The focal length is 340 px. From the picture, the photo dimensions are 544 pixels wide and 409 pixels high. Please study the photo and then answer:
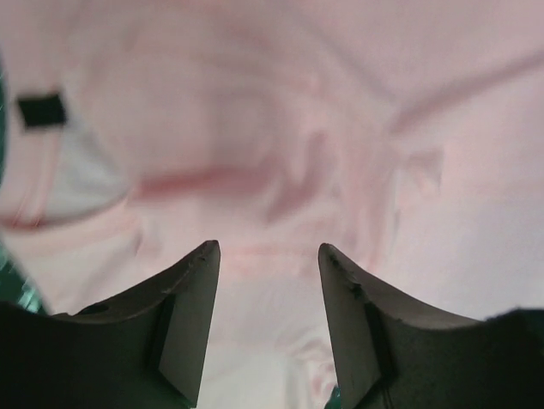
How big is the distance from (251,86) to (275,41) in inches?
0.95

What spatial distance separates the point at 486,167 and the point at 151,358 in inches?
8.83

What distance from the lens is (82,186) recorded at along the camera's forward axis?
7.35 inches

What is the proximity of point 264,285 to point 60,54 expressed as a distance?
7.01 inches

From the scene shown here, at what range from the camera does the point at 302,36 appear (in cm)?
16.6

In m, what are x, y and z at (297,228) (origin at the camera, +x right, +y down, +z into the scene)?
(0.017, 0.016, 0.219)

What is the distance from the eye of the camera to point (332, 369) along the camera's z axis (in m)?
0.294

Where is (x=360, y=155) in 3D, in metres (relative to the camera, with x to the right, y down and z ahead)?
(0.052, -0.028, 0.195)

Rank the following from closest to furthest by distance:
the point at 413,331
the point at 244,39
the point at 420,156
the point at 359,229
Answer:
the point at 413,331 < the point at 244,39 < the point at 420,156 < the point at 359,229

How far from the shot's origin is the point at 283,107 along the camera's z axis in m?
0.177

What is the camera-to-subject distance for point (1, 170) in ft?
0.574

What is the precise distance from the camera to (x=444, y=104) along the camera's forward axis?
0.187m

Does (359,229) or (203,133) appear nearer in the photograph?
(203,133)

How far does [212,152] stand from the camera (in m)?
0.182

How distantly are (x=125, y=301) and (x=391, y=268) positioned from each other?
0.209 metres

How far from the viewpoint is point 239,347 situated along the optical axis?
26.4 cm

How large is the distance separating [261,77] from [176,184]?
0.075 meters

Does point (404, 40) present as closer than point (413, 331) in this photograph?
No

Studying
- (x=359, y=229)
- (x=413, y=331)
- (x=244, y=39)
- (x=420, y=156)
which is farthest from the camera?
(x=359, y=229)

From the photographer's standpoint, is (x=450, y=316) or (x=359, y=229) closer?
(x=450, y=316)

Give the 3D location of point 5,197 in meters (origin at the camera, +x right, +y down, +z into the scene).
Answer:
(-0.145, -0.004, 0.180)

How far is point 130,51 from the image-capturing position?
15.3cm

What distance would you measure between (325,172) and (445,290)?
15.5cm
